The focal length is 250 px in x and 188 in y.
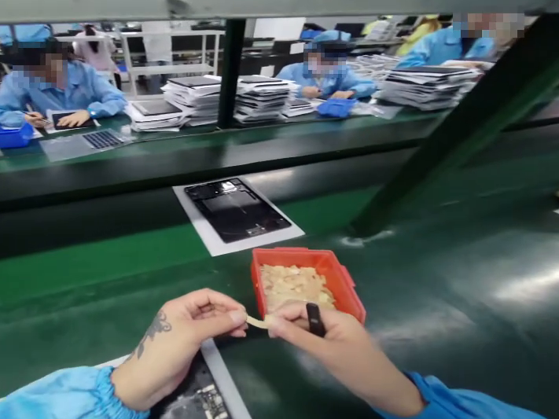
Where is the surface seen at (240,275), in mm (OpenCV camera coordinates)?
(-64, 148, 429)

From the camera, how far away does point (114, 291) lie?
1.122ft

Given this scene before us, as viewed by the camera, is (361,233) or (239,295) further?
(361,233)

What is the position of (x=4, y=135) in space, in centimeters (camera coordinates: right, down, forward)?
(-89.6, -33.4, 57.9)

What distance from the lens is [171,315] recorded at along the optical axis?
0.718 feet

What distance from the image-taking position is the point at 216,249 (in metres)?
0.47

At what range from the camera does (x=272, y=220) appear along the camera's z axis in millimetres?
578

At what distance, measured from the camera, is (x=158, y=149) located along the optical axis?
0.94m

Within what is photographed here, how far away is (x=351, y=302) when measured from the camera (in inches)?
15.22

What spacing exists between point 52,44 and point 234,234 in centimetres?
119.7

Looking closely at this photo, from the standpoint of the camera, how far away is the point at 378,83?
63.52 inches

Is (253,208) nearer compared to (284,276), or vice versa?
(284,276)

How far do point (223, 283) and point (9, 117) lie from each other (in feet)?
4.08

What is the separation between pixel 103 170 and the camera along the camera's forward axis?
2.906 feet

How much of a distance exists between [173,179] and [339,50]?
1.43 metres

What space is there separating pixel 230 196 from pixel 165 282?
0.32 m

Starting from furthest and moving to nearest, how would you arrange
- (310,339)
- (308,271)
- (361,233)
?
(361,233)
(308,271)
(310,339)

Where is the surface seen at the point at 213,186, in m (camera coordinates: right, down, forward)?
(-0.165, -0.078, 0.635)

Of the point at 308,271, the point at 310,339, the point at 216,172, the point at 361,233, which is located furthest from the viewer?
the point at 216,172

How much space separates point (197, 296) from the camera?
0.25 m

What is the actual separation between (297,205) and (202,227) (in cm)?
24.5

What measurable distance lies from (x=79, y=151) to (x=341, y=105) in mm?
1059
